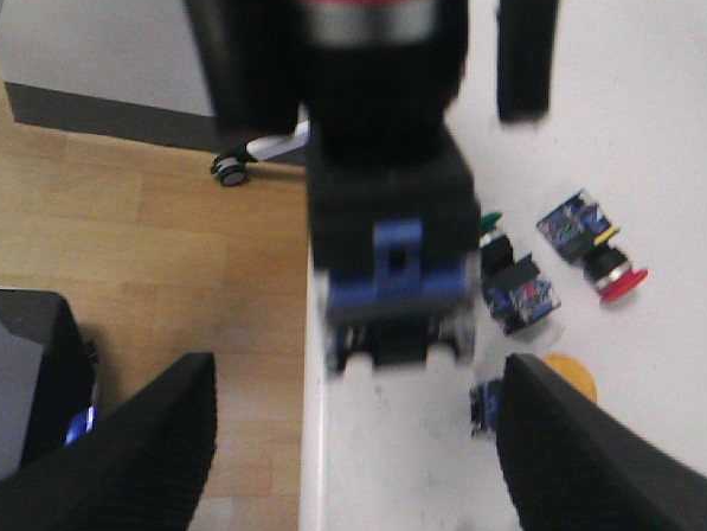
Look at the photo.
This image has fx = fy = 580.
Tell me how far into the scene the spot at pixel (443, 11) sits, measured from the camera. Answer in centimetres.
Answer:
Approx. 11.9 centimeters.
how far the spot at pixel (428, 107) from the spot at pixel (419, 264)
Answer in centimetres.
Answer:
Approx. 3.9 centimeters.
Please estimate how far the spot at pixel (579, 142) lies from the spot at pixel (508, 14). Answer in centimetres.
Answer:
Approx. 41.4 centimeters.
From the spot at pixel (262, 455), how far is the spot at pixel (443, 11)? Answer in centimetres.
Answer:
Approx. 99.8 centimeters.
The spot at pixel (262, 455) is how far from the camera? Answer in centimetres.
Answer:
Approx. 102.4 centimeters.
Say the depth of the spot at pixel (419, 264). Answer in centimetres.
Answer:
Approx. 14.9 centimeters.
